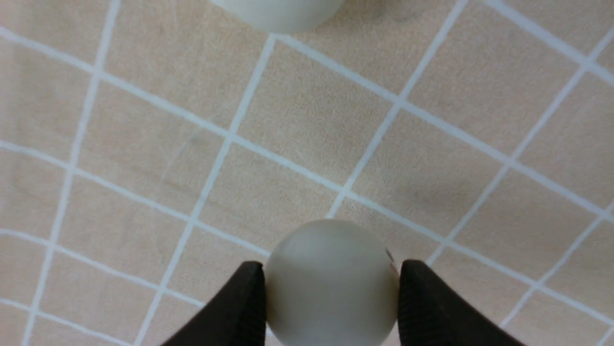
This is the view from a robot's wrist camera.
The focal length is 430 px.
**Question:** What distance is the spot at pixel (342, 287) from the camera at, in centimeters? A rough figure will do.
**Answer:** 11 cm

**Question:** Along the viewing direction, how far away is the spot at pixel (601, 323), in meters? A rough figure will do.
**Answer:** 0.20 m

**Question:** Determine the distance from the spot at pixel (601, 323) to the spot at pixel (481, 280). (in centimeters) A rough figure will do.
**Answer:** 6 cm

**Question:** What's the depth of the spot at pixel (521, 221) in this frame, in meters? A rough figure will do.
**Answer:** 0.18 m

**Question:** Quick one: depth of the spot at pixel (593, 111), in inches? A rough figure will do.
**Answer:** 6 in

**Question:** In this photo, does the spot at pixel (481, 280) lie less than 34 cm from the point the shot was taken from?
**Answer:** yes

